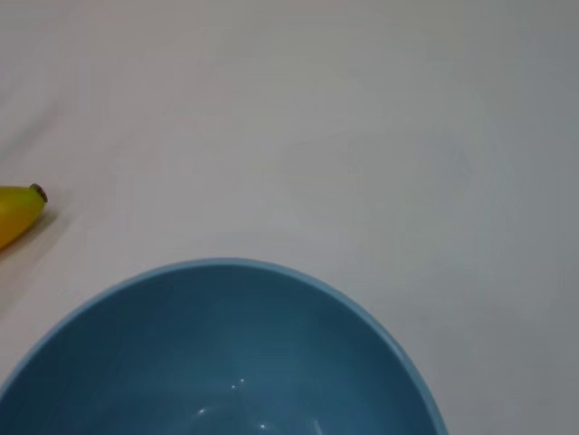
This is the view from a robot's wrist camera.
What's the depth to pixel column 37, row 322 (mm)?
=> Approximately 328 mm
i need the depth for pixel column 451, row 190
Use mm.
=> Approximately 318 mm
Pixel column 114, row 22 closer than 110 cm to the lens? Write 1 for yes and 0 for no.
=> 1
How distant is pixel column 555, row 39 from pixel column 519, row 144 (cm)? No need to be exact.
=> Approximately 9 cm
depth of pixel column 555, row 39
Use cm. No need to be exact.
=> Approximately 36 cm
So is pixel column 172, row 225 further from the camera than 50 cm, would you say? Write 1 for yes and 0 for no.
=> 0
